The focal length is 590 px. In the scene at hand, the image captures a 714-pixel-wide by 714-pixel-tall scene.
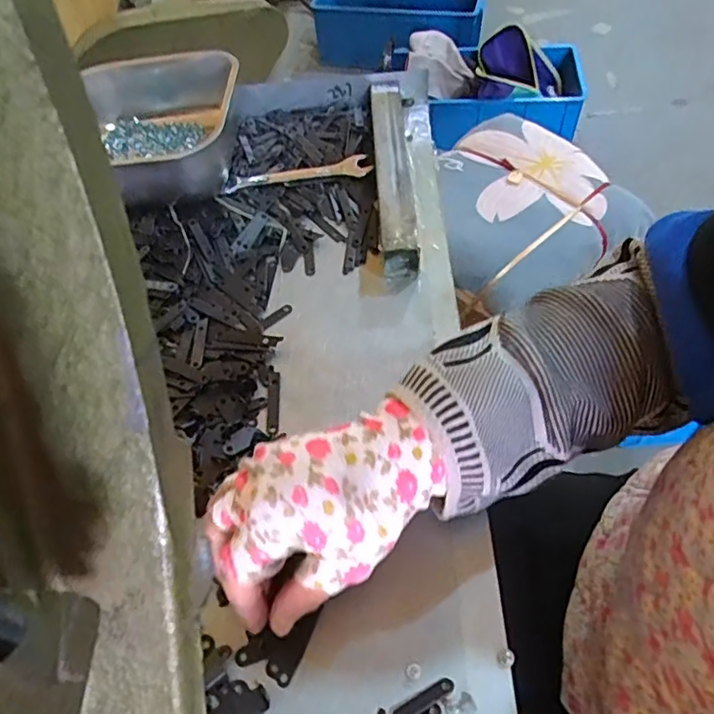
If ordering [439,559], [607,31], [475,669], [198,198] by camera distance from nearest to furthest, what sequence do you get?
[475,669], [439,559], [198,198], [607,31]

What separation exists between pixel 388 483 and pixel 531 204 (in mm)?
679

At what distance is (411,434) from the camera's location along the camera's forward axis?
295 mm

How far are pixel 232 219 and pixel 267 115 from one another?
0.535 ft

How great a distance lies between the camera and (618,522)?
1.470 feet

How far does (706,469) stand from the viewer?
0.849ft

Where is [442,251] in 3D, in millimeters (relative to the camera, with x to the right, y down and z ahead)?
(71, -88, 491)

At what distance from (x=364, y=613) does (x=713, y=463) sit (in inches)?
7.80

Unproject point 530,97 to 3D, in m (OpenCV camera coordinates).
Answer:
(0.488, -0.731, 1.651)

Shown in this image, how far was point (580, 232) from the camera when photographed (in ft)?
2.801

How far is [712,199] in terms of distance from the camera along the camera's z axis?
7.257 ft

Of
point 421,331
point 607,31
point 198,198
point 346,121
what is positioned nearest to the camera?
point 421,331

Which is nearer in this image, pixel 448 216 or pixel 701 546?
pixel 701 546

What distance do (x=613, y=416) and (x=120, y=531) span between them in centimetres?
27.2

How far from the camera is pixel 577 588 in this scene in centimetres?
44.2

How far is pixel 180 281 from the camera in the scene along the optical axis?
1.564 feet

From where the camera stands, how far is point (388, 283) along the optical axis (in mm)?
473

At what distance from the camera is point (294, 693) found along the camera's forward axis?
0.309 m

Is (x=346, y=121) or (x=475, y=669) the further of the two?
(x=346, y=121)

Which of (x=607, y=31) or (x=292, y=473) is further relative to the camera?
(x=607, y=31)

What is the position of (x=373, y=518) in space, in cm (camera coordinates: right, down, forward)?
(0.8, 7.7, 27.8)

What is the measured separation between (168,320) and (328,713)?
29.4 centimetres

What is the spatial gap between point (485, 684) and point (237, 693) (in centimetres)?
13.1
